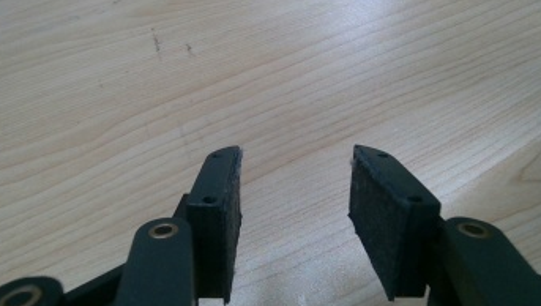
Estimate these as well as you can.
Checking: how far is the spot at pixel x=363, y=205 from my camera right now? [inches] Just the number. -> 4.0
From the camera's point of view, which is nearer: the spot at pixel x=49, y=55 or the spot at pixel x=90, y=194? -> spot at pixel x=90, y=194
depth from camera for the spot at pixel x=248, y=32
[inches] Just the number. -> 9.4
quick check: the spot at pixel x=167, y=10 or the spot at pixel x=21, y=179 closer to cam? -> spot at pixel x=21, y=179
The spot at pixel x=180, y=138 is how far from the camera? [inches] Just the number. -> 7.6
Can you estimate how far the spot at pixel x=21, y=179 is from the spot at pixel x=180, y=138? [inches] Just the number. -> 3.7
